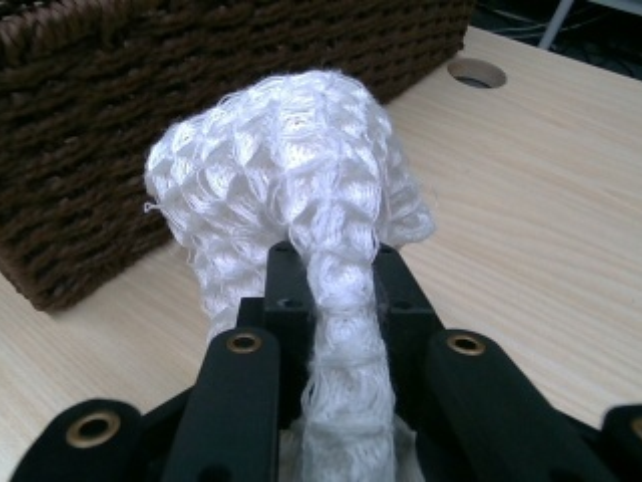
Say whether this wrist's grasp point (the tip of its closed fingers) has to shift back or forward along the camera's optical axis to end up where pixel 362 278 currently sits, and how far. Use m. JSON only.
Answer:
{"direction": "back", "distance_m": 0.027}

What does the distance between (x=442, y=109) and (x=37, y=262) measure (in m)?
0.288

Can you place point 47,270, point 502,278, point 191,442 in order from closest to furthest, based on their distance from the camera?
point 191,442 < point 47,270 < point 502,278

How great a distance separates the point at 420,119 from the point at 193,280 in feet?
0.676

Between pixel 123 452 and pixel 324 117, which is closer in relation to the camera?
pixel 123 452

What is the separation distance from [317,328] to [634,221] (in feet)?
0.903

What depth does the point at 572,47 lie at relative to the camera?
199.7 cm

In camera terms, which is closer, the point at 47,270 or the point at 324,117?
the point at 324,117

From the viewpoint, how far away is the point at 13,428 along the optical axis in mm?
161

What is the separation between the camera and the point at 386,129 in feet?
0.403

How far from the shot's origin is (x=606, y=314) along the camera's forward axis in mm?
231

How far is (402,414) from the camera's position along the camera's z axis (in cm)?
8.1

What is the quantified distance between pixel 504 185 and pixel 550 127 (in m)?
0.087

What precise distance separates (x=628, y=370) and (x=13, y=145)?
0.888 ft

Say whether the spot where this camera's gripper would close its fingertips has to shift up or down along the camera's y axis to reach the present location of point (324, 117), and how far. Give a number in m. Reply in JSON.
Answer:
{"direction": "up", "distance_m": 0.035}

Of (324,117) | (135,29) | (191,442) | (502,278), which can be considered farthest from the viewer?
(502,278)

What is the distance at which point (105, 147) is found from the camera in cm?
16.6

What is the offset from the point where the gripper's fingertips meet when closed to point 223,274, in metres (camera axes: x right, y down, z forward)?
(-0.028, 0.003, 0.010)

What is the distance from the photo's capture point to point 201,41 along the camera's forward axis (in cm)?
17.4

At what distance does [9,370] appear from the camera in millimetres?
175

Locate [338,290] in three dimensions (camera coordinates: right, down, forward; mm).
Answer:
(3, 9, 83)

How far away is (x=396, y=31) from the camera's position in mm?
285

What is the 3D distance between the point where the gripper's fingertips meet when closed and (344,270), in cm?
2.7

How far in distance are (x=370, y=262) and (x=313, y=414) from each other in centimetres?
3.2

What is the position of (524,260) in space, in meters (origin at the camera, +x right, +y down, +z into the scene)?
(0.111, 0.010, 0.248)

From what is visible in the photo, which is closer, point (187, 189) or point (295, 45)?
point (187, 189)

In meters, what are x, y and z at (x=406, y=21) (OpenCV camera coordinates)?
(0.055, -0.143, 0.288)
